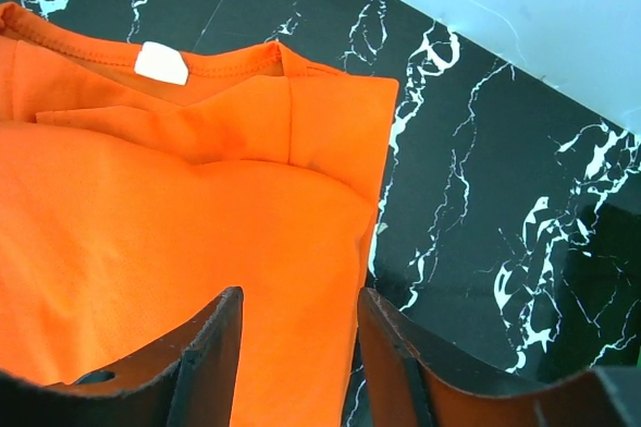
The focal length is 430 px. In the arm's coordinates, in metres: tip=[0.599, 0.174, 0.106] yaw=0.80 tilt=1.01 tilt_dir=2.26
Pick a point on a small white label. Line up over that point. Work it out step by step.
Small white label: at (160, 63)
Spot straight below the gripper: (280, 298)
Gap right in the image ≈ -0.061 m
Gap up in the image ≈ 0.123 m
Image right, in the arm's axes = (cos(yaw), sin(yaw)) = (cos(0.80), sin(0.80)) = (0.697, 0.717)
Image up, in the arm's axes = (-sin(yaw), cos(yaw)) = (-0.717, 0.697)
Move = gap right * image right + gap up * image up = -0.061 * (0.697, 0.717) + 0.123 * (-0.717, 0.697) = (-0.131, 0.042) m
Target = tip + move = (0.599, 0.174) + (-0.131, 0.042) = (0.468, 0.216) m
Length of the move = sqrt((-0.131)^2 + 0.042^2) = 0.138 m
Lined up before the move (within 0.02 m)? 0.138 >= 0.02, so no
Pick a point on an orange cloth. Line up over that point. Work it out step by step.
Orange cloth: at (119, 195)
Spot straight below the gripper: (280, 298)
Gap right in the image ≈ -0.071 m
Gap up in the image ≈ 0.043 m
Image right, in the arm's axes = (cos(yaw), sin(yaw)) = (cos(0.80), sin(0.80)) = (0.697, 0.717)
Image up, in the arm's axes = (-sin(yaw), cos(yaw)) = (-0.717, 0.697)
Move = gap right * image right + gap up * image up = -0.071 * (0.697, 0.717) + 0.043 * (-0.717, 0.697) = (-0.080, -0.021) m
Target = tip + move = (0.599, 0.174) + (-0.080, -0.021) = (0.519, 0.153) m
Length of the move = sqrt((-0.080)^2 + (-0.021)^2) = 0.083 m
Lined up before the move (within 0.02 m)? 0.083 >= 0.02, so no
